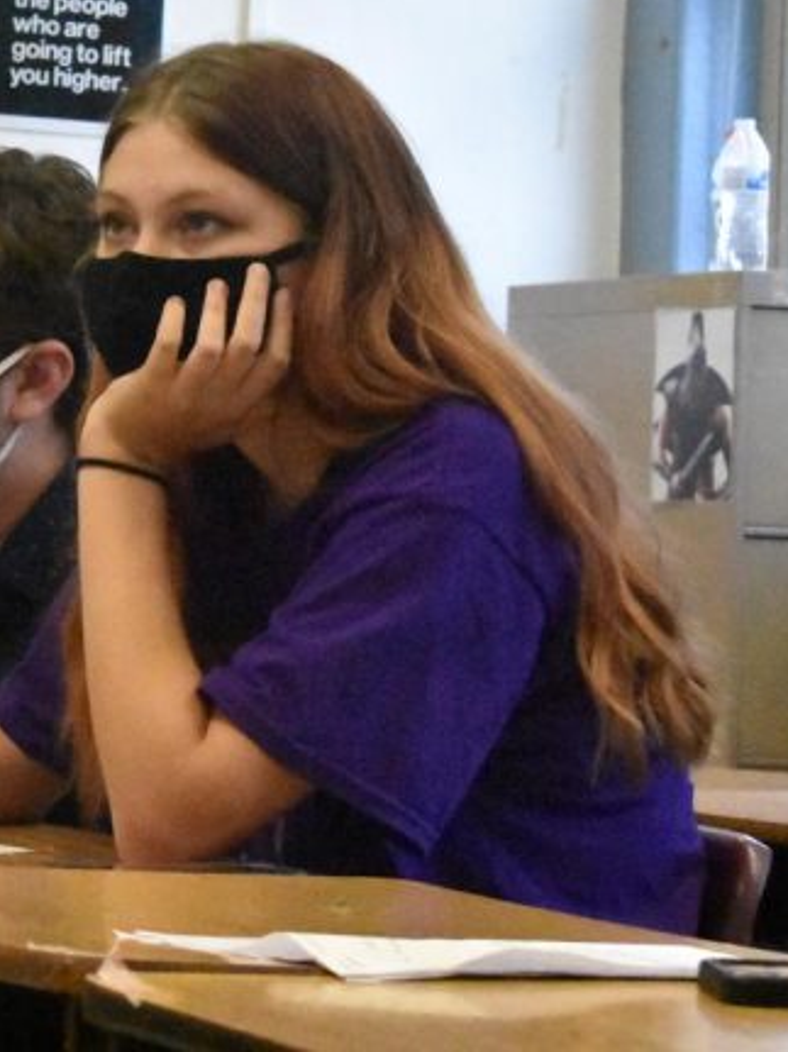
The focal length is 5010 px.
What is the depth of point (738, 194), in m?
8.847
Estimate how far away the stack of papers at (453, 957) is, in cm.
218.9
